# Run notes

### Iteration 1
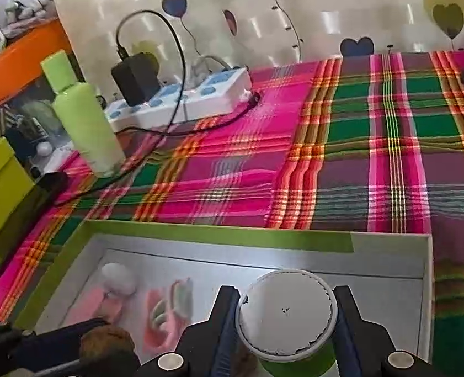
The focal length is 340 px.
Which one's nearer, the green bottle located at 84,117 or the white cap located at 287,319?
the white cap
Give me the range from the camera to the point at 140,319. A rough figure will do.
about 20cm
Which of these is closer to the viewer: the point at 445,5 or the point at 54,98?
the point at 445,5

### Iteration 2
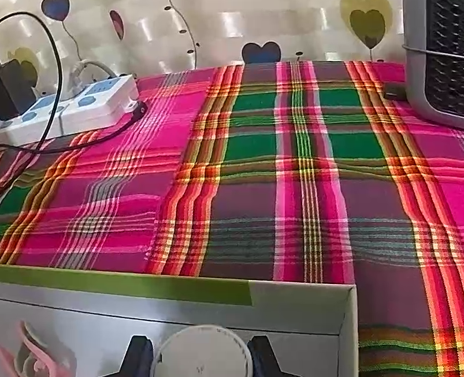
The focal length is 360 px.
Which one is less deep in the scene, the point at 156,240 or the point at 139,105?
the point at 156,240
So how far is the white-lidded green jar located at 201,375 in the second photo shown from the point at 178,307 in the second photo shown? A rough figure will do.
about 4cm
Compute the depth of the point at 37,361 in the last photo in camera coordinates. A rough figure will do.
about 12cm
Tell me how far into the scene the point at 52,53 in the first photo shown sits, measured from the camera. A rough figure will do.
about 50cm
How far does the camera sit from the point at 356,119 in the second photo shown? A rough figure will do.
about 27cm
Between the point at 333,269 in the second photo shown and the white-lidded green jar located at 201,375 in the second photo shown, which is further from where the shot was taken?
the point at 333,269 in the second photo shown
